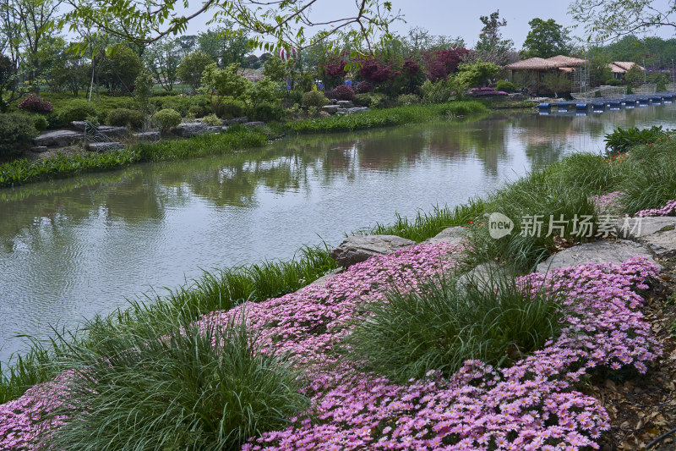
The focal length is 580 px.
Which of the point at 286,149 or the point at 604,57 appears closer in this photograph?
the point at 286,149

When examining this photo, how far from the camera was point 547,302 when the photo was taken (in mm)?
2994

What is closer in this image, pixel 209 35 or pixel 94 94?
pixel 94 94

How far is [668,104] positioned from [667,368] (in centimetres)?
3907

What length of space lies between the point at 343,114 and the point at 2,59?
13.7m

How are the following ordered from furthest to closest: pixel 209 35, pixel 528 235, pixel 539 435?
pixel 209 35, pixel 528 235, pixel 539 435

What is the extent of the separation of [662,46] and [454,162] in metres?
54.2

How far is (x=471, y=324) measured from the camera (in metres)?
2.91

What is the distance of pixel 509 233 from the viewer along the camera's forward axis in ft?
16.0

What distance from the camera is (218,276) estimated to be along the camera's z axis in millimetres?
6531

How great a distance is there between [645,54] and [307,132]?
12769 mm

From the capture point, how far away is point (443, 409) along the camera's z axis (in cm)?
243

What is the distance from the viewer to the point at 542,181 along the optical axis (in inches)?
266

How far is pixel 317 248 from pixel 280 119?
18150 millimetres

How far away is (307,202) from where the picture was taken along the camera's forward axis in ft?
34.3

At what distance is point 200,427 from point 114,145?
15419mm

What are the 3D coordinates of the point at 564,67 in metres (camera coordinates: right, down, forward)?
(17.39, -12.11, 44.75)

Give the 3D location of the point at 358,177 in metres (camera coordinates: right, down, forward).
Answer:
(0.46, -1.06, 12.84)

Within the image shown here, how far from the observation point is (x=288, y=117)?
2552 centimetres

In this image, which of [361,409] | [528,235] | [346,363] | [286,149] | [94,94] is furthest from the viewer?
[94,94]

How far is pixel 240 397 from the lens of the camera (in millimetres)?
2678

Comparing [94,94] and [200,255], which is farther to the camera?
[94,94]

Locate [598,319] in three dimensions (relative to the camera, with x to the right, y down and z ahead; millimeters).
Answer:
(1304, 469, 2920)
